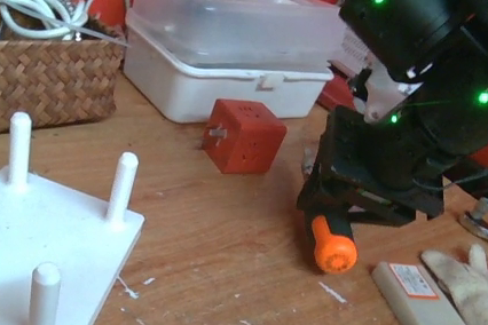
The breadth of the red cube is about 8.2 centimeters.
